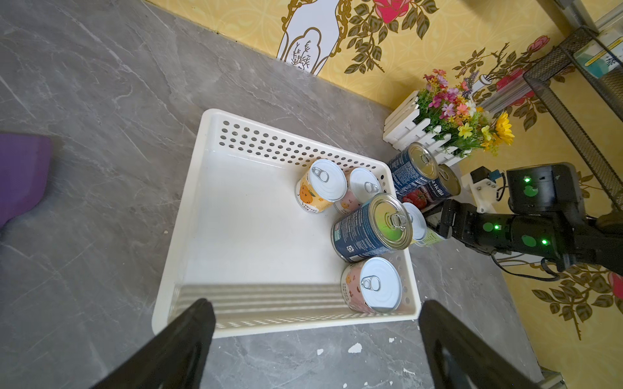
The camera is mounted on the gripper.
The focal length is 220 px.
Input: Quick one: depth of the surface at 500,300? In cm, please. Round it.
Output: Roughly 57 cm.
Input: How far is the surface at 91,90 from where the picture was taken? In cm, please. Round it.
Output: Roughly 31 cm.
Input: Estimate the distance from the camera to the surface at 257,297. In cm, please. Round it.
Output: Roughly 31 cm.
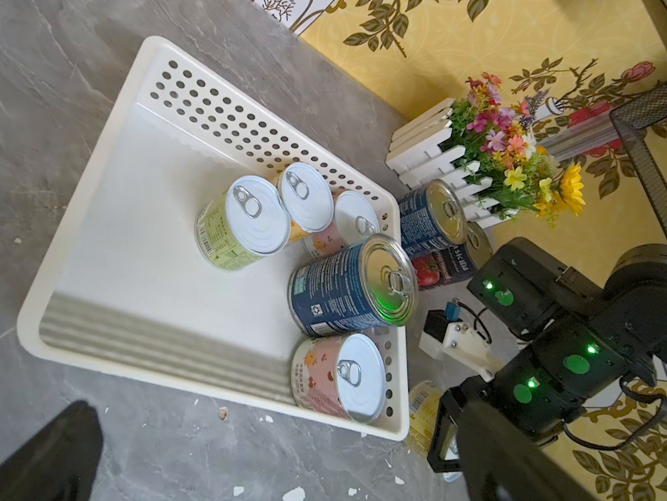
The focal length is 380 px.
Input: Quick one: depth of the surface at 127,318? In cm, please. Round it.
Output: Roughly 30 cm.
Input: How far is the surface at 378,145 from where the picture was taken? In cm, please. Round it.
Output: Roughly 68 cm.
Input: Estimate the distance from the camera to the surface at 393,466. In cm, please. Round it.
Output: Roughly 49 cm.
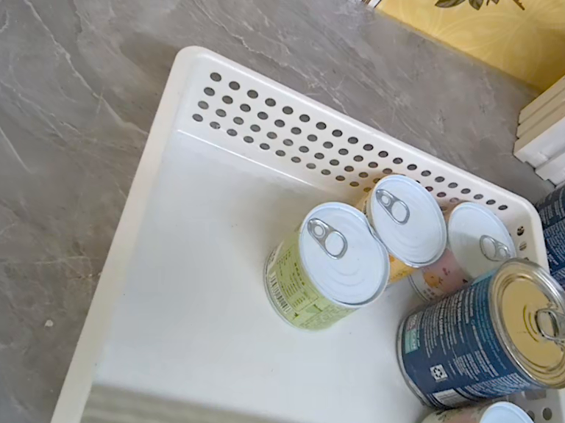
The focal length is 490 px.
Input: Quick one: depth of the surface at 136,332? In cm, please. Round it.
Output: Roughly 33 cm.
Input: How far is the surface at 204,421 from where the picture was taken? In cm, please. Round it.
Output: Roughly 33 cm.
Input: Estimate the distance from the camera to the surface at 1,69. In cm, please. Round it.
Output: Roughly 37 cm.
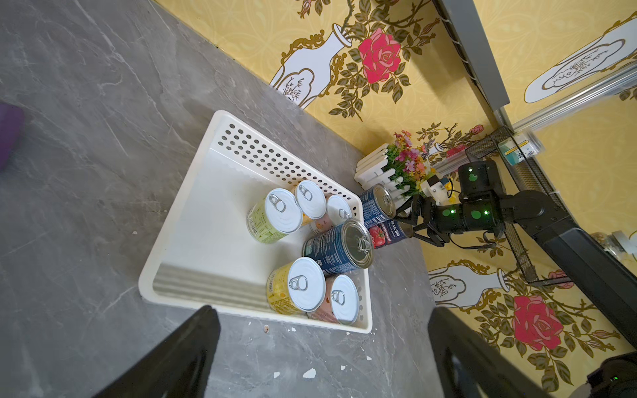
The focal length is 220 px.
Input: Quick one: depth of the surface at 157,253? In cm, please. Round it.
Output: Roughly 22 cm.
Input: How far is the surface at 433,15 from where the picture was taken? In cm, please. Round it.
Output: Roughly 50 cm.
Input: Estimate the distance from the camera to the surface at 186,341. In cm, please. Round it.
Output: Roughly 8 cm.
